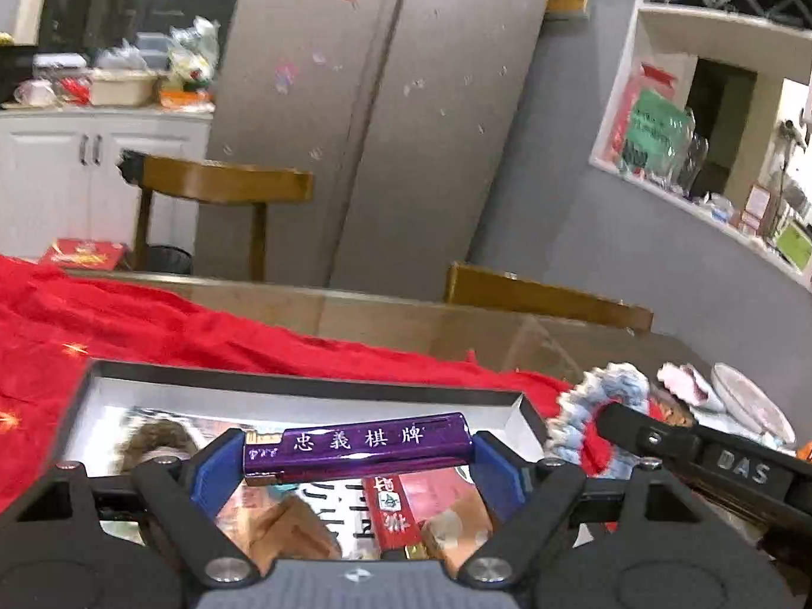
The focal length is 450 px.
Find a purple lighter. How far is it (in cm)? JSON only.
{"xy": [357, 448], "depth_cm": 14.5}
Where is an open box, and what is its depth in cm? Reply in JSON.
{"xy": [529, 414], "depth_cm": 33.3}
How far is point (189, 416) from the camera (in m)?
0.28
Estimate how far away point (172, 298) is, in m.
0.39
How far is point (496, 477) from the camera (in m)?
0.12
